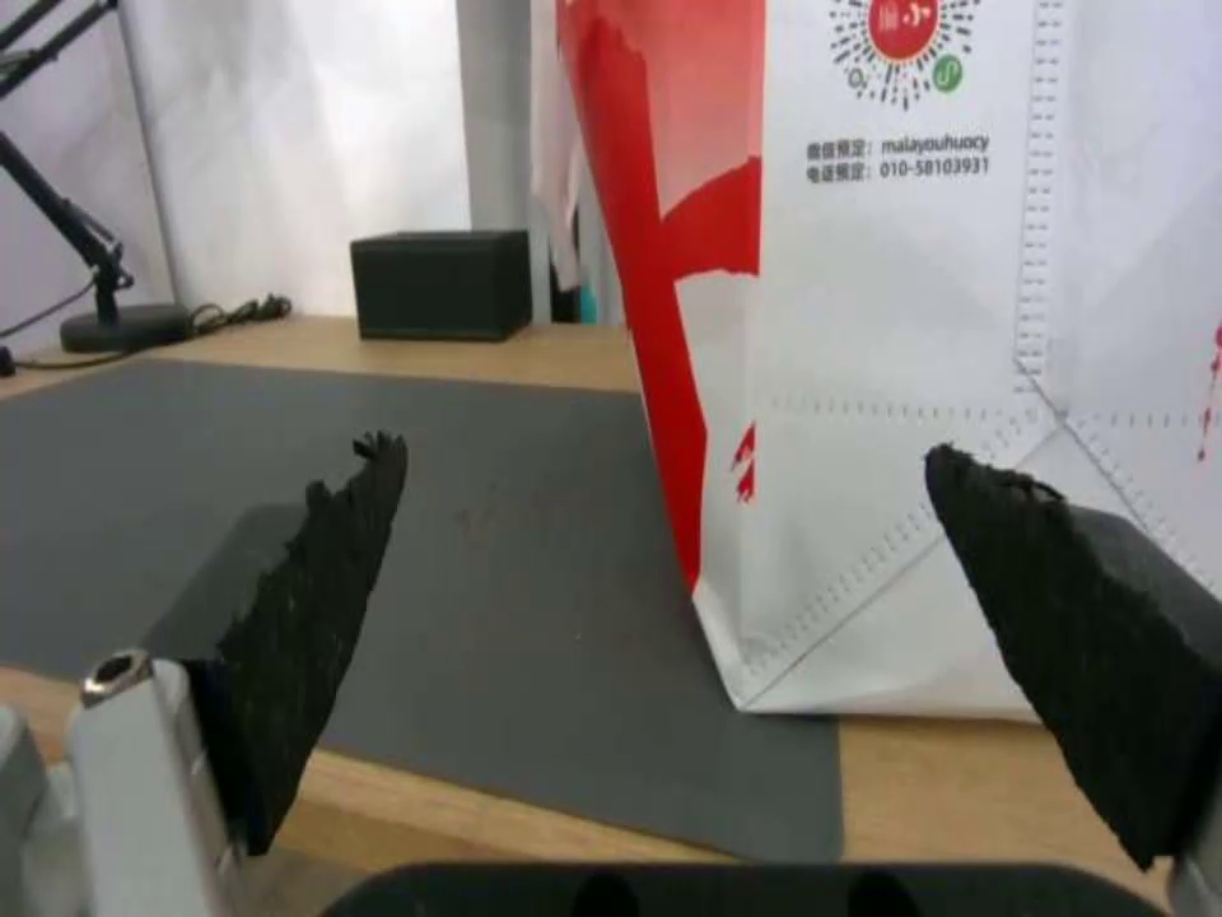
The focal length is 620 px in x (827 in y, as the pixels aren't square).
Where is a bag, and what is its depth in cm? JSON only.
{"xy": [910, 227], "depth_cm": 21.5}
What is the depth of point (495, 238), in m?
0.787
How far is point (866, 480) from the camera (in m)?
0.238
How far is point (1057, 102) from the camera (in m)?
0.200
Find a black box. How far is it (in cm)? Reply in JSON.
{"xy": [427, 284], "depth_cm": 78.7}
